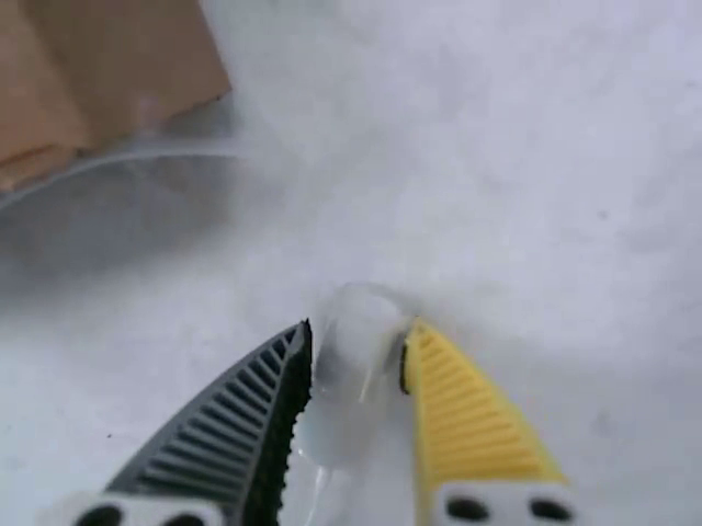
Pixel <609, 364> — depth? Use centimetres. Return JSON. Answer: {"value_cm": 13.0}
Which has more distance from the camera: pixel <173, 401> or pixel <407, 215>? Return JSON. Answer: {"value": "pixel <173, 401>"}
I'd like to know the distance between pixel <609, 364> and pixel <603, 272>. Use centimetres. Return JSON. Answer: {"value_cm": 2.7}
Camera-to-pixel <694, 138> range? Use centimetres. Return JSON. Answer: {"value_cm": 10.6}
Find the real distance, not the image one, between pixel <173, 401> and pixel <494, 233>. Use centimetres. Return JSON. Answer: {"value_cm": 10.5}
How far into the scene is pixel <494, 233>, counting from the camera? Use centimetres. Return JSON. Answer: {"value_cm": 11.9}
